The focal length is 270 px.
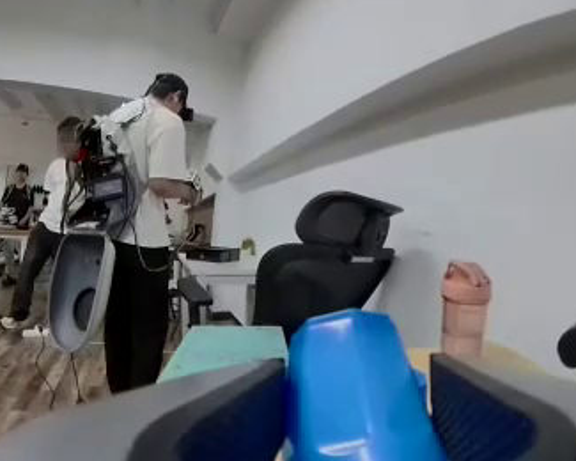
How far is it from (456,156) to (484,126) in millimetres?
126

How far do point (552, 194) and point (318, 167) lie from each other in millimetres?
1132

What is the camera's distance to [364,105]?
3.170 ft

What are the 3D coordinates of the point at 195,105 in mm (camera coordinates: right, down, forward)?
(-1002, -1291, 2687)

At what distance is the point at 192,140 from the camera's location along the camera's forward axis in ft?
12.396

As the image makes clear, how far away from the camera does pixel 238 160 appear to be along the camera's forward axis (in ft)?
7.777

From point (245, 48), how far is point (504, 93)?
3092mm

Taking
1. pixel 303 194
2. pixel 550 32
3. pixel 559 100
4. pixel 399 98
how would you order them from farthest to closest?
1. pixel 303 194
2. pixel 399 98
3. pixel 559 100
4. pixel 550 32

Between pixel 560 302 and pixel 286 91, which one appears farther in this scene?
pixel 286 91

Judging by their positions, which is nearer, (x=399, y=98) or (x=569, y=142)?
(x=569, y=142)

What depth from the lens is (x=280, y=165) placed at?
75.07 inches

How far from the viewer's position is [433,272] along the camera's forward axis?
29.41 inches

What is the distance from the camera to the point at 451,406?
8.0 cm

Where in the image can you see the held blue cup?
[351, 428]

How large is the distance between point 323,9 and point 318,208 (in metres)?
1.391

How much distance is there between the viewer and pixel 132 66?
2.382 meters

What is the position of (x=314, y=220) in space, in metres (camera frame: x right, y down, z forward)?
(0.066, -0.025, 0.674)

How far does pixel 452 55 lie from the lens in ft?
1.851
